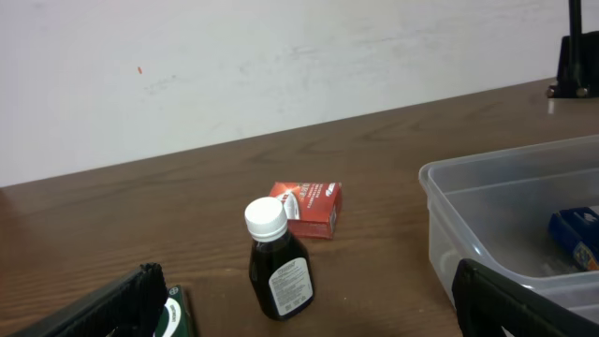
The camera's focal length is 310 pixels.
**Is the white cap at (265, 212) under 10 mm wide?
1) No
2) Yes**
1) No

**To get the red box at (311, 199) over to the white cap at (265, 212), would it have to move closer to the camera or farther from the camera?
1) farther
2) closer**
2) closer

